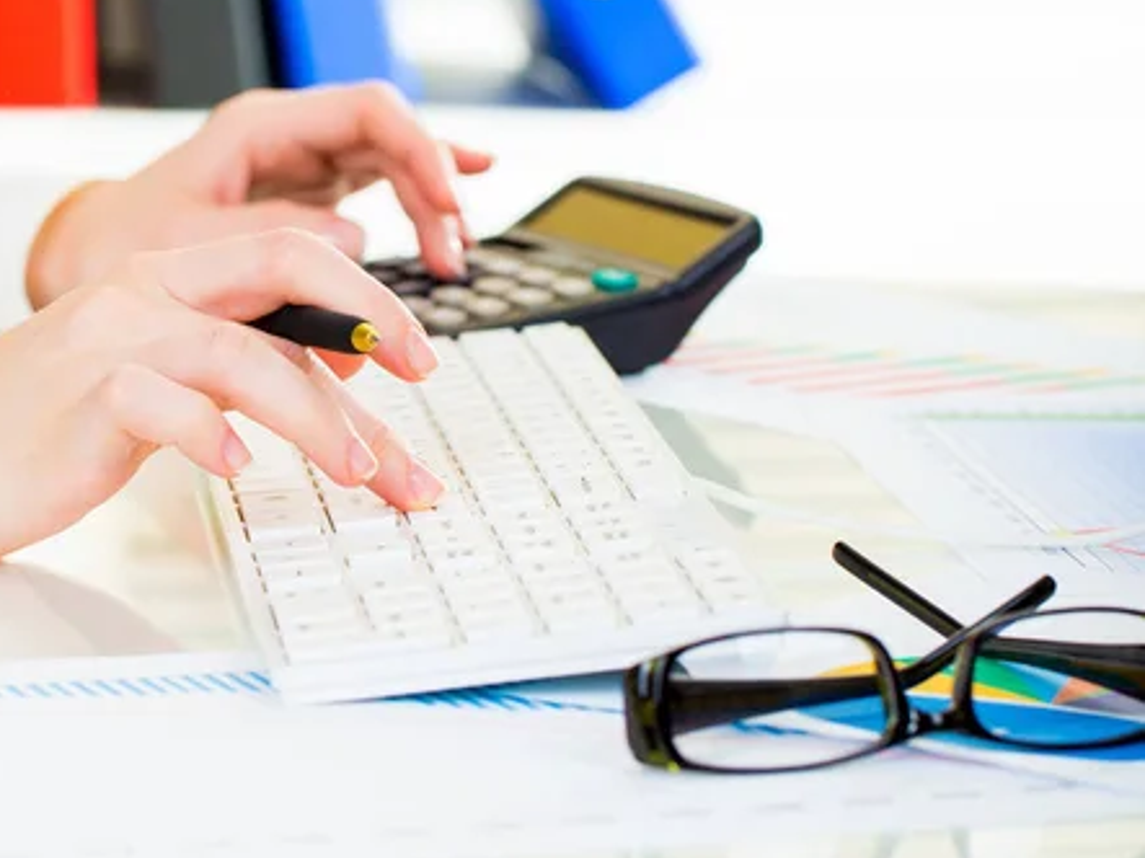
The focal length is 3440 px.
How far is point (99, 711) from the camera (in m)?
0.813
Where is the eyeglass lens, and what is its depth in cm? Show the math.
Position in the image: (776, 701)
Opposite edges: (662, 709), (890, 691)
Apparent size = sqrt((890 - 662)**2 + (709 - 691)**2) = 229 px
True size ~ 5.3 cm
Depth = focal length * true size / apparent size = 3440 * 5.3 / 229 = 79.6 cm
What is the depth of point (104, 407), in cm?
88.7
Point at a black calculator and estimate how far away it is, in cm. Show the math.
Position in the image: (593, 270)
Opposite edges: (381, 280), (758, 244)
Apparent size = sqrt((758 - 381)**2 + (280 - 244)**2) = 379 px
True size ~ 12.0 cm
Depth = focal length * true size / apparent size = 3440 * 12.0 / 379 = 108.9 cm
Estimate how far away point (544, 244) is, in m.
1.146
